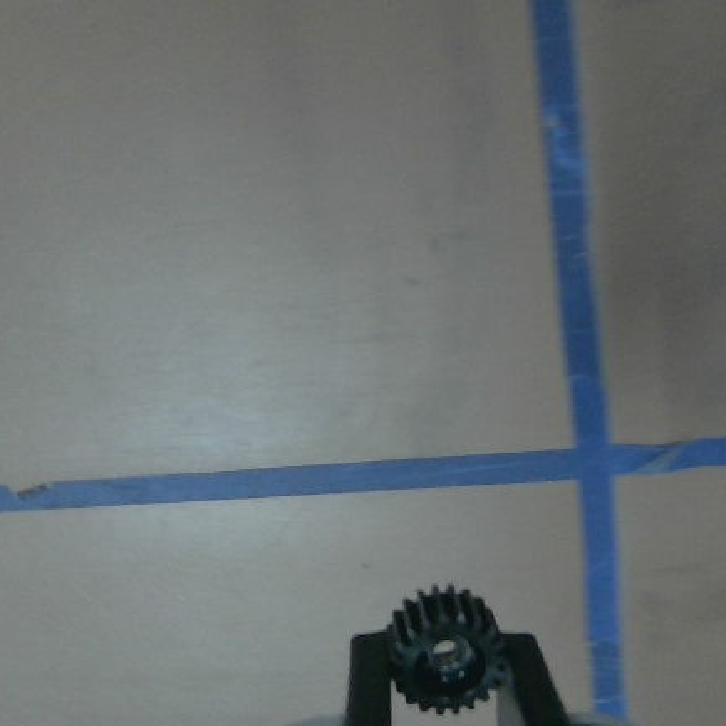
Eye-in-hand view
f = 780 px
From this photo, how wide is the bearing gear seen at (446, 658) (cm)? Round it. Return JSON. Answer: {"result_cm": 2}
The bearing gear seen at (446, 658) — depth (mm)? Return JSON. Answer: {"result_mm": 144}
